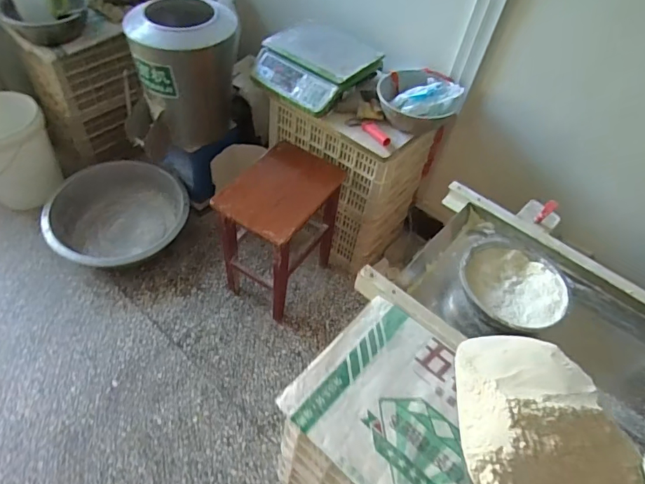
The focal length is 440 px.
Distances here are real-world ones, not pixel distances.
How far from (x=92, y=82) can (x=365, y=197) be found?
1153 millimetres

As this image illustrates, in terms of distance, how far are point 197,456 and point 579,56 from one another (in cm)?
170.1

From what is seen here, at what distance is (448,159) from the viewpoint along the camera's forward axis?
1.67 m

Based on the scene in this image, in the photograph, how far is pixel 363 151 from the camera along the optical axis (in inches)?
52.37

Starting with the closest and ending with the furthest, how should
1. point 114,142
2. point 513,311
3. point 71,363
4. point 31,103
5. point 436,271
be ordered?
point 513,311 → point 436,271 → point 71,363 → point 31,103 → point 114,142

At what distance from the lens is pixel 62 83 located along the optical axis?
1.59 meters

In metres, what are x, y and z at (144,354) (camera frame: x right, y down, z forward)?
(-0.610, 0.385, 1.472)

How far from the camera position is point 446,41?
1422 mm

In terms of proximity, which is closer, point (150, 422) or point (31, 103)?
point (150, 422)

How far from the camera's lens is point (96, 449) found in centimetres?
128.0

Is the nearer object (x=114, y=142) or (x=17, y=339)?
(x=17, y=339)

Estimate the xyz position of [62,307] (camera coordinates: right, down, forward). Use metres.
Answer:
(-0.960, 0.242, 1.570)

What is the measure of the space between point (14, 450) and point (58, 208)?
2.912 feet

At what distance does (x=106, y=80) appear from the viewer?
170.6 cm

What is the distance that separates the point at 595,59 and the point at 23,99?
1.93m

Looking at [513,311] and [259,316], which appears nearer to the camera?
[513,311]

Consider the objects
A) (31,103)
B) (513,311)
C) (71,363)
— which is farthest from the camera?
(31,103)

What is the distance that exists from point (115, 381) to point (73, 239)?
657mm

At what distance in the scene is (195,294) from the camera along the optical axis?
5.278ft

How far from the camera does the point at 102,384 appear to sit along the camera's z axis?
4.597 feet

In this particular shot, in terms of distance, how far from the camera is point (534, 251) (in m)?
1.18

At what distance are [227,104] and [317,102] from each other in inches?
18.21

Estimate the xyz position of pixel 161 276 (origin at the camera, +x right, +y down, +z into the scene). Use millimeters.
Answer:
(-613, 132, 1643)
